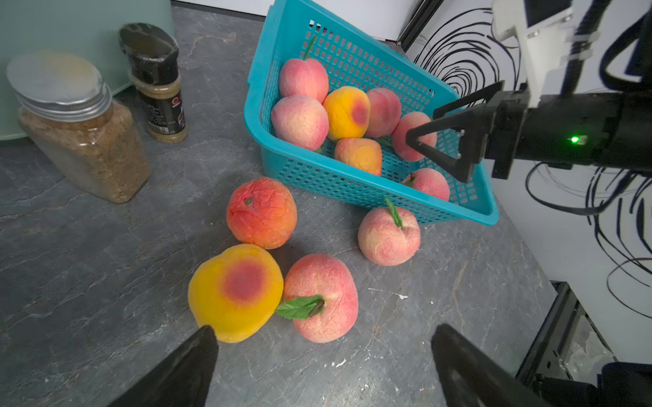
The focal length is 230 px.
Question: If the gripper moved sideways into the peach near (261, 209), which side of the gripper, right or left, would lead into the contact, as the camera sees it?
Answer: Left

Question: Camera's-eye view: which sideways move, left or right, would carry the gripper clear of the peach?
Answer: Right

